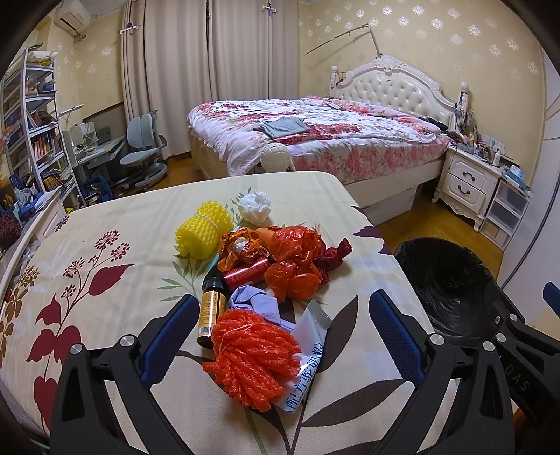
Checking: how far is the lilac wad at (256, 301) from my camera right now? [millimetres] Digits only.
187
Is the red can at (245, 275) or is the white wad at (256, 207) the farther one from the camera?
white wad
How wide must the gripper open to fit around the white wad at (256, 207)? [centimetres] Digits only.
4.7
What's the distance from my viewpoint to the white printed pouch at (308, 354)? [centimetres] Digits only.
14.6
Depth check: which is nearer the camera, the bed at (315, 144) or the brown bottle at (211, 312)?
brown bottle
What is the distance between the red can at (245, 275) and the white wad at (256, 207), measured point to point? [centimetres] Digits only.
11.0
